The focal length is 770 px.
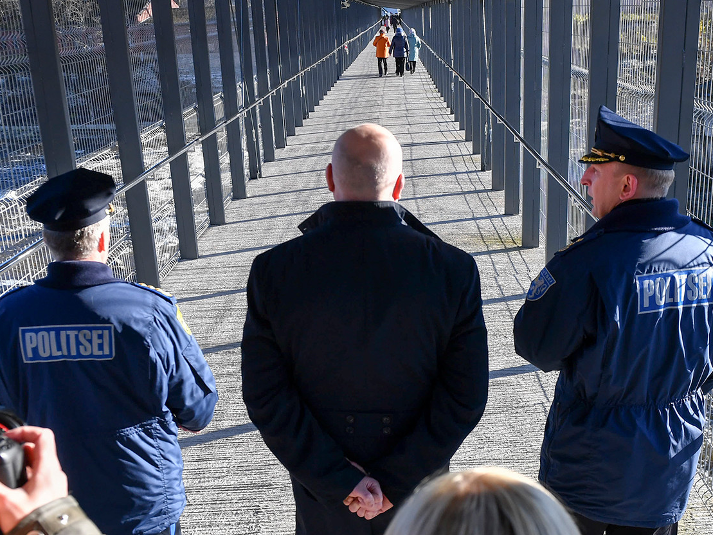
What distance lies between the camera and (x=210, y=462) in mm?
3660

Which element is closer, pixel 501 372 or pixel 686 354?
pixel 686 354

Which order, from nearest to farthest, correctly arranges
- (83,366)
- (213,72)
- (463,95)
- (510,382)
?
(83,366)
(510,382)
(213,72)
(463,95)

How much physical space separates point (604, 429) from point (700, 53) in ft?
5.40

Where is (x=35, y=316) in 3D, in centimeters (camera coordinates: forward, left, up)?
(202, 84, -13)

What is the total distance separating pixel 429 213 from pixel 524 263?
6.07 feet

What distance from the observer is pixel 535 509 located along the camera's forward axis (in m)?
1.01

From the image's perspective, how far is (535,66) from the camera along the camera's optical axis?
6.39m

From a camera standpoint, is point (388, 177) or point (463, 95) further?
point (463, 95)

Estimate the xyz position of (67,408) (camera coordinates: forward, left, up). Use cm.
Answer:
(203, 76, -37)

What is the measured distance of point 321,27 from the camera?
1902 cm

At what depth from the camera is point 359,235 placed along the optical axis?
6.73 ft

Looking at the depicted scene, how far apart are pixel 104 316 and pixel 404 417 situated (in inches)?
33.3

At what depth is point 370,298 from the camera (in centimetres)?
201

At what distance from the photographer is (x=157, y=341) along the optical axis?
2.08 meters

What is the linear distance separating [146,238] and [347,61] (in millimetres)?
25118

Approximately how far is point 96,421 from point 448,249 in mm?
1045

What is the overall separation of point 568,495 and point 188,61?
572 cm

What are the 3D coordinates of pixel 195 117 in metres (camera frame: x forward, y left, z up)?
(7.11, 1.49, 1.38)

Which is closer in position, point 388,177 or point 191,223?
point 388,177

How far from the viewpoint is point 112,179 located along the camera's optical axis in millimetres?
2314

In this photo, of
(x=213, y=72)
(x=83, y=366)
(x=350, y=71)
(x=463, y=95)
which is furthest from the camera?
(x=350, y=71)

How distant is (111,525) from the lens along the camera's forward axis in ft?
6.88
